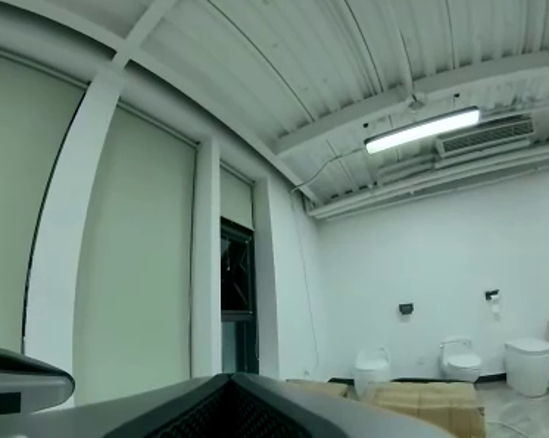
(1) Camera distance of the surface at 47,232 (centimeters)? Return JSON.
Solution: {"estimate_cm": 65.5}
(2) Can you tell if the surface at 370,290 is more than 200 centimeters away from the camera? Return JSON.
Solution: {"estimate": true}
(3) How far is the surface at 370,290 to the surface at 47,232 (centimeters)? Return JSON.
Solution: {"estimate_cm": 316.2}
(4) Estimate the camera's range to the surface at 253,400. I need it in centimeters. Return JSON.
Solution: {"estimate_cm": 7.3}
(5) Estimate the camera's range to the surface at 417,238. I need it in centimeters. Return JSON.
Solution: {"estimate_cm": 268.2}
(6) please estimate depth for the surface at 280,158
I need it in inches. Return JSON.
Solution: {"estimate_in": 93.4}
